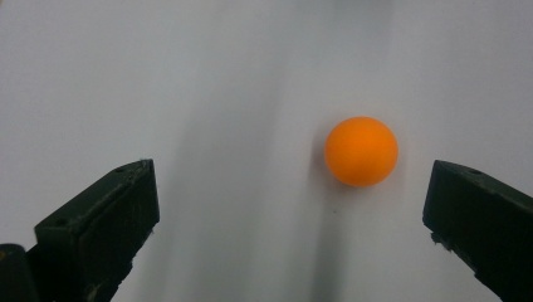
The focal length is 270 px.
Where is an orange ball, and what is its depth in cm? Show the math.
Location: (361, 151)
Endpoints: (323, 151), (397, 151)
Apparent size = 397 - 323 = 74 px
True size ≈ 3.9 cm
Distance = focal length * true size / apparent size = 270 * 3.9 / 74 = 14.2 cm
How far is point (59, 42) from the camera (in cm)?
26.9
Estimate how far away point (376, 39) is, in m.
0.194
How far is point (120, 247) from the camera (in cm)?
6.5
